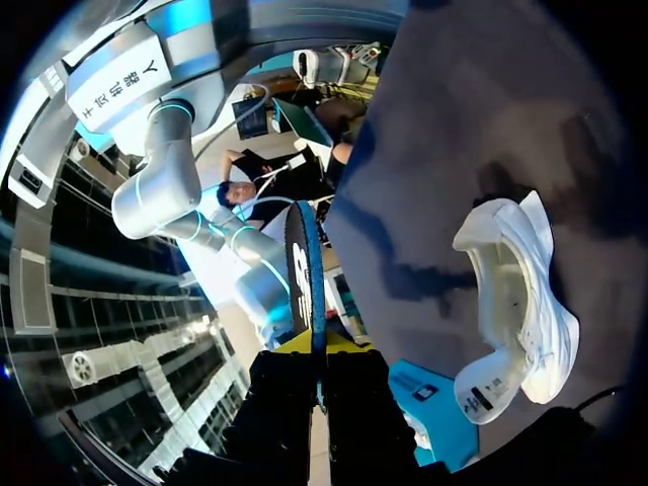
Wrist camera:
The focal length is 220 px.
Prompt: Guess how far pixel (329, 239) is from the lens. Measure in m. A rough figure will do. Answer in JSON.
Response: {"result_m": 1.03}

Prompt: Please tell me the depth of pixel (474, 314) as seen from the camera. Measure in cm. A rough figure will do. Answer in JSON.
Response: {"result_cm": 29}

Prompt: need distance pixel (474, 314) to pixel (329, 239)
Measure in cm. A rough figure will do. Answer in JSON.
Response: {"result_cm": 78}

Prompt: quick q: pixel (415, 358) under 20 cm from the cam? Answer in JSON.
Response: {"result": false}

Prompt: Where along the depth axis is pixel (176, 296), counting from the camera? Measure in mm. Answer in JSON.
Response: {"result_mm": 5198}

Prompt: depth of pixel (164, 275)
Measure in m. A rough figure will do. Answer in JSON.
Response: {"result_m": 4.88}

